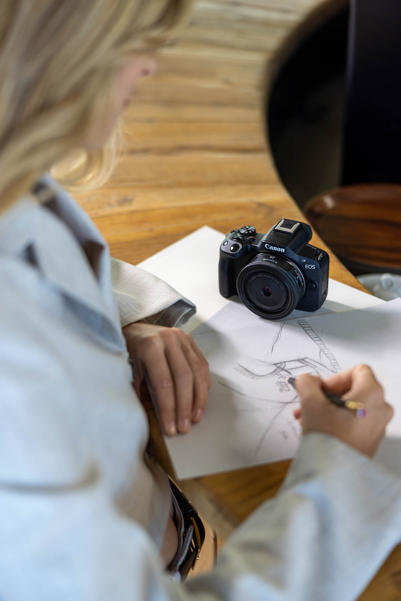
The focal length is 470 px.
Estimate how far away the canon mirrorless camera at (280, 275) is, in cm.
58.2
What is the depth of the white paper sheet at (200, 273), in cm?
68.6
